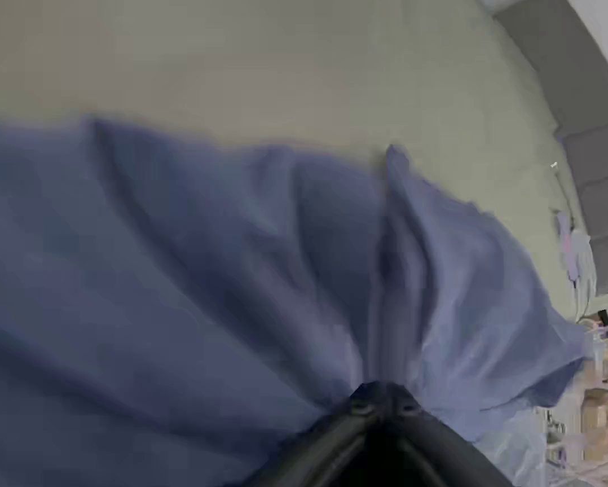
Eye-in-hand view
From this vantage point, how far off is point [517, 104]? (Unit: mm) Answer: Approximately 489 mm.
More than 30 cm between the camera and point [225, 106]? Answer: No
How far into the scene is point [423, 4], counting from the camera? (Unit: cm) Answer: 30.3 cm from the camera.
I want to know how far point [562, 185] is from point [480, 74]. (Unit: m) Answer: Looks like 0.446 m.
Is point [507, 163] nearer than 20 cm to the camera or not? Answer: No
